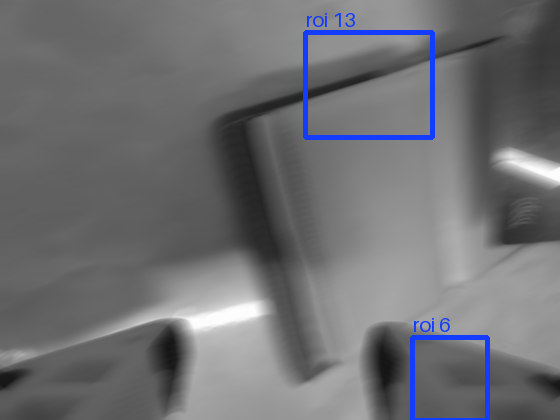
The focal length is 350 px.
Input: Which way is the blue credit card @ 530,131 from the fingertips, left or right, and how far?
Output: Roughly 3.4 inches to the right for the blue credit card @ 530,131.
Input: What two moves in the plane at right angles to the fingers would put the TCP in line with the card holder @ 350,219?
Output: Roughly 1.0 inches to the right and 0.8 inches up.
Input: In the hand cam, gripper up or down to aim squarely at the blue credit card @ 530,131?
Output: The gripper should go up.
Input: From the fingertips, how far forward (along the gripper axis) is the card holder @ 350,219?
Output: The card holder @ 350,219: 1.3 inches.
